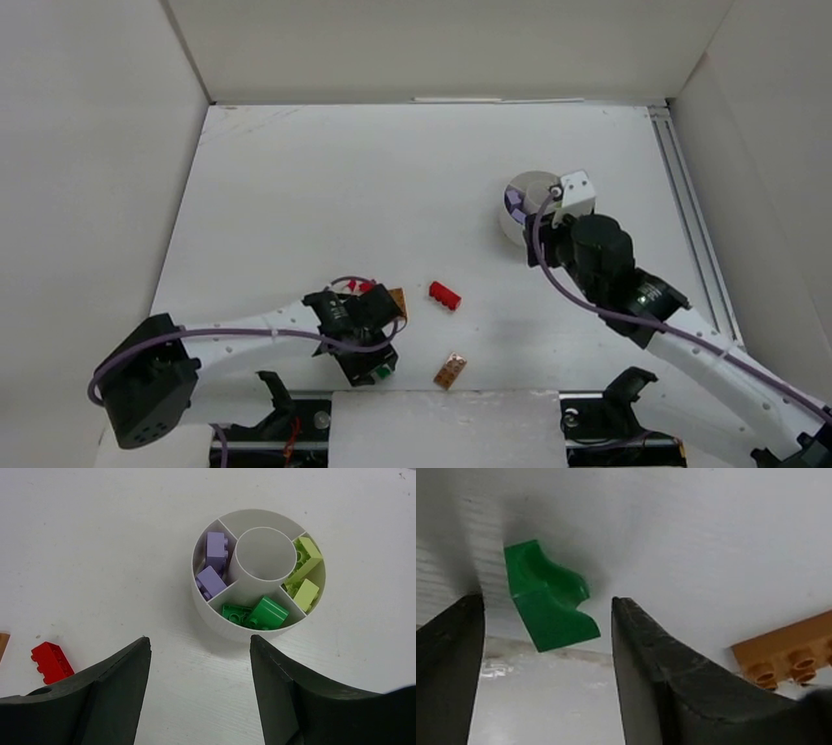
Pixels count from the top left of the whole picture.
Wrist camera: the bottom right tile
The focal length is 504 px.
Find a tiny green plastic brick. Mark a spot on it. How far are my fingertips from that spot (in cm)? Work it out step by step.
Where the fingertips would meet: at (543, 607), depth ≈ 14.9 cm
Tiny green plastic brick: at (547, 603), depth ≈ 13.0 cm
Ahead = object depth - fingertip depth = 13.0 - 14.9 = -1.9 cm
Right of the fingertips ≈ 0.2 cm
Down from the fingertips ≈ -0.3 cm
Distance = √(ahead² + right² + down²) = √((-1.9)² + 0.2² + (-0.3)²) = 1.9 cm
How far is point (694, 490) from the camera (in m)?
0.129
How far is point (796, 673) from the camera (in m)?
0.204
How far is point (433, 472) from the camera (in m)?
0.110
